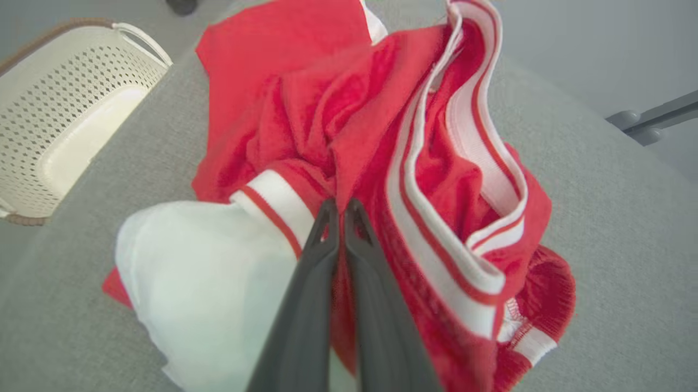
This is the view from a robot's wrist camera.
Euclidean the pale basket at [65, 109]–the grey tabletop at [600, 218]: 0.74 m
point [629, 301]–point [612, 20] distance: 0.44 m
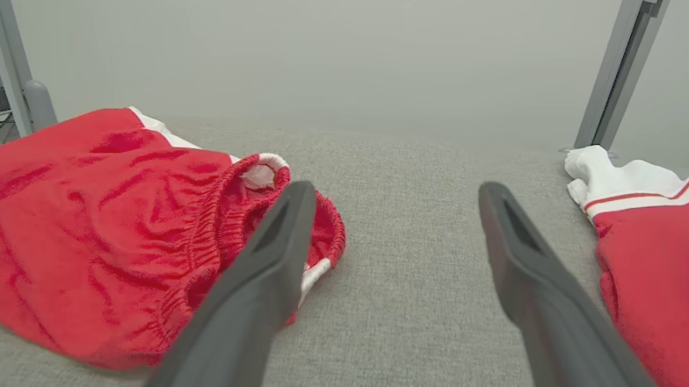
Euclidean point [126, 134]–the shorts at [85, 240]: 0.13 m
point [360, 95]–point [302, 203] distance: 0.64 m
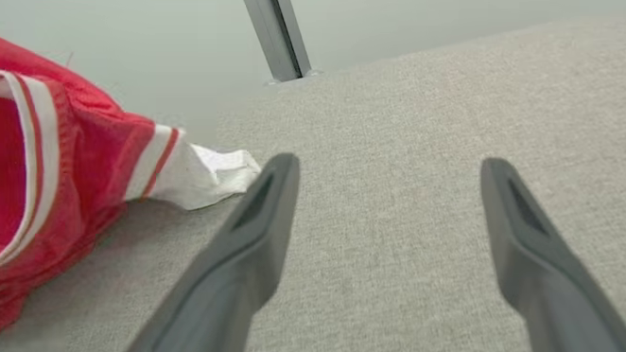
Euclidean point [362, 198]–point [524, 153]: 0.10 m
point [614, 55]–point [336, 64] distance: 0.46 m
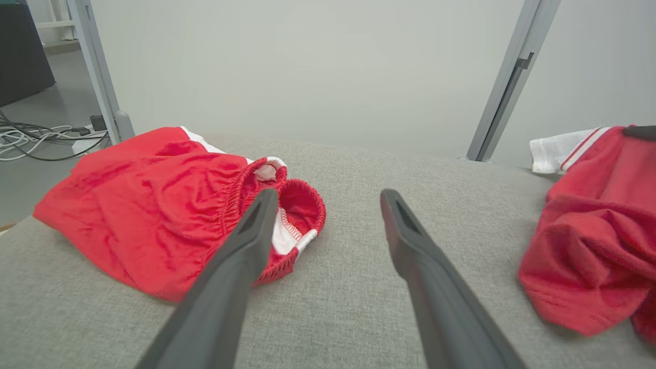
Euclidean the grey cloth-covered table at [338, 274]–point [504, 148]: 0.65 m
point [319, 109]–point [107, 255] distance: 0.56 m
